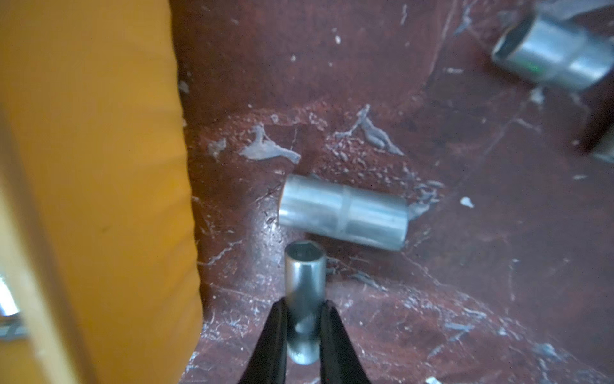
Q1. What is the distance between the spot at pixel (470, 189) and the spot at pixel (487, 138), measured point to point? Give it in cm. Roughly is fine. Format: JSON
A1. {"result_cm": 2}

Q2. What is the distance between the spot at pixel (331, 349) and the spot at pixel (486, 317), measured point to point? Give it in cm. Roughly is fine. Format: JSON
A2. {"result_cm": 9}

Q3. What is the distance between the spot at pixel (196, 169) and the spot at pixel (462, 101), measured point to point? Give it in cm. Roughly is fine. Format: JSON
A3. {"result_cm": 11}

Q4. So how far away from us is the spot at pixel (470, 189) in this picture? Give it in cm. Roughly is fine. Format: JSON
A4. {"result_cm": 9}

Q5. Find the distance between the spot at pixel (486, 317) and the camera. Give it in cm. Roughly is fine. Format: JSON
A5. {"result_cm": 10}

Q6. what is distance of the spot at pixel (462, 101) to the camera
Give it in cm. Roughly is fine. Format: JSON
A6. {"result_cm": 8}

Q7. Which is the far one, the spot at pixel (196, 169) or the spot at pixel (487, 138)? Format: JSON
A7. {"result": "spot at pixel (196, 169)"}

